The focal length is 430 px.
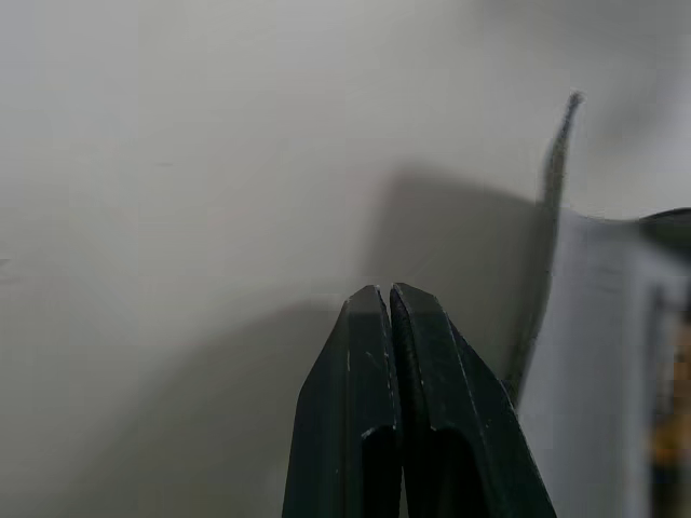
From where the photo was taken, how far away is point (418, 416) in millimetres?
61

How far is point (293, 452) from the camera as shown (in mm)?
58

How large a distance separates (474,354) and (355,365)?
0.066 feet

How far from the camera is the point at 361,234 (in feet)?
0.387

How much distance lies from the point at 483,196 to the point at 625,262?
43 mm

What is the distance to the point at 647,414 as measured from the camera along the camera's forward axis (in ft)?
0.319

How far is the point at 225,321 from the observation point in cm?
9.8

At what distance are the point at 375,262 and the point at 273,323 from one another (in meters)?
0.032

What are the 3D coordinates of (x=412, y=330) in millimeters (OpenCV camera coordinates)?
(11, 12, 72)

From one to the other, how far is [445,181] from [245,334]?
7.5cm

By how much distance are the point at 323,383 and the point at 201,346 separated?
0.041 metres

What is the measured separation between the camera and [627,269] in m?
0.118

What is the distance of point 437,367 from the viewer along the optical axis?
0.065 meters

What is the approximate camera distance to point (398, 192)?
127mm

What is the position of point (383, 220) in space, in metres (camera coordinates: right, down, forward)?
(0.011, -0.011, 0.122)

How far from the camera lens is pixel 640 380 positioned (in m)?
0.101

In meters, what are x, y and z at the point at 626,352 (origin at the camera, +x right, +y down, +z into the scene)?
(0.069, 0.023, 0.104)
